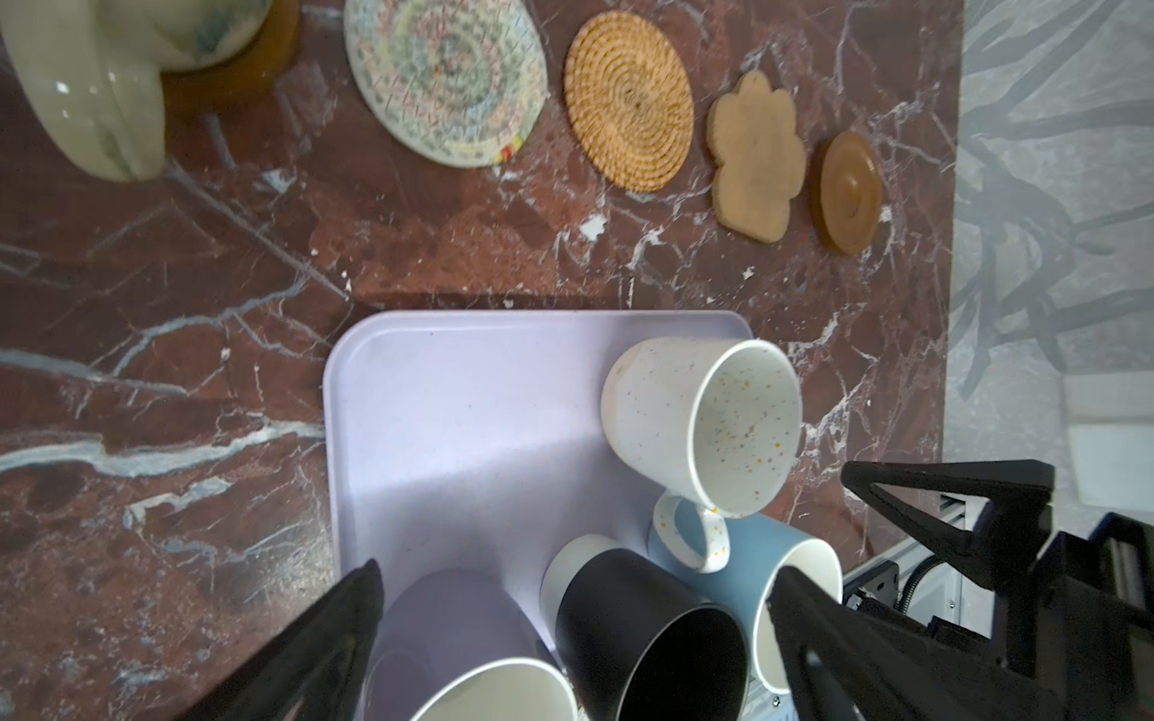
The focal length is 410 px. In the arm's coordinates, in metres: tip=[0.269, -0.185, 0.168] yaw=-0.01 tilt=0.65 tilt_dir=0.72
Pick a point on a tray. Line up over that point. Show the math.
Tray: pixel (475, 467)
Going straight down, the gripper lands at: (434, 444)
Offset right in the image ≈ 0.022 m
Offset up in the image ≈ -0.016 m
Image right, in the arm's axes = (cos(yaw), sin(yaw)) = (cos(-0.01), sin(-0.01)) = (1.000, -0.010)
Image up, in the arm's axes = (-sin(yaw), cos(yaw)) = (0.010, 1.000)
Move = offset right × image right + offset up × image up = 0.022 × (1.000, -0.010) + (-0.016) × (0.010, 1.000) = (0.022, -0.016) m
Goal = tip + move = (0.269, -0.185) + (0.022, -0.016) = (0.291, -0.201) m
Length of the move = √(0.022² + (-0.016)²) = 0.027 m
Lined up before the move (within 0.02 m)? 0.027 ≥ 0.02, so no
